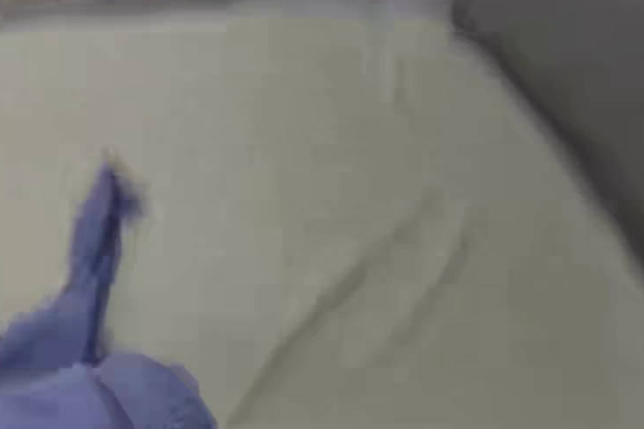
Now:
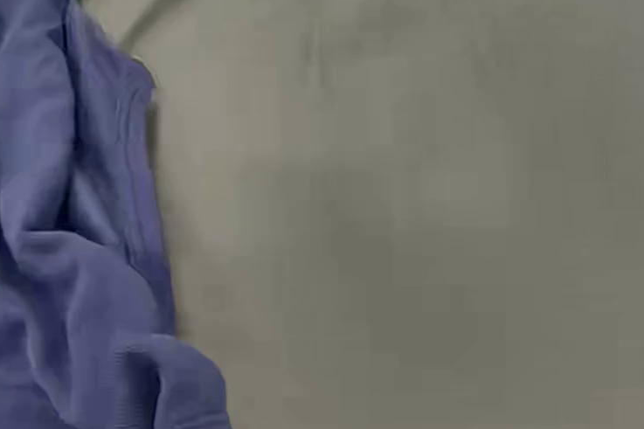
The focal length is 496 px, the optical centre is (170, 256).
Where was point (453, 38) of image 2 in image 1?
out of view
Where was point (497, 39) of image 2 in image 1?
out of view
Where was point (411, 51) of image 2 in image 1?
out of view
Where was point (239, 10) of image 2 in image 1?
out of view
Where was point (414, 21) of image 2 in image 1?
out of view
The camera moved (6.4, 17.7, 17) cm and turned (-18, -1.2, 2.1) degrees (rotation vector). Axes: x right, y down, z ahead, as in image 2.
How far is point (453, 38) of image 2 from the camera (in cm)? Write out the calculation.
Same point in image 1: out of view, so can't triangulate
Estimated depth ≈ 24.3 cm
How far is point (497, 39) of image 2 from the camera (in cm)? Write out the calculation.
Same point in image 1: out of view, so can't triangulate
Estimated depth ≈ 24.0 cm
